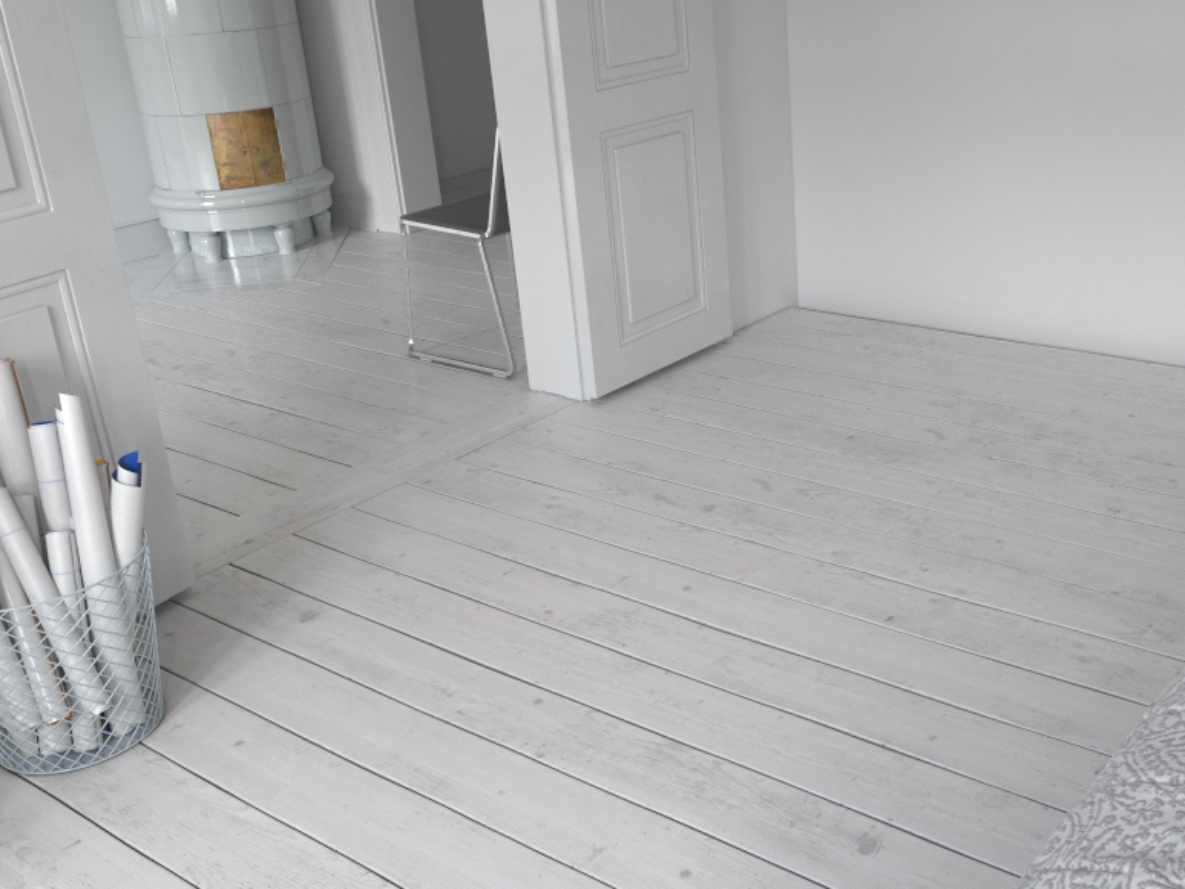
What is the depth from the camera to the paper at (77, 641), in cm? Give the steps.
Opposite edges: (56, 531), (95, 750)
Actual span across the line of sight ≈ 40.4 cm
Span in pixels = √((95 - 56)² + (750 - 531)²) = 222 px
Focal length ≈ 1360 px
Distance = focal length × actual span / span in pixels = 1360 × 40.4 / 222 = 247.5 cm
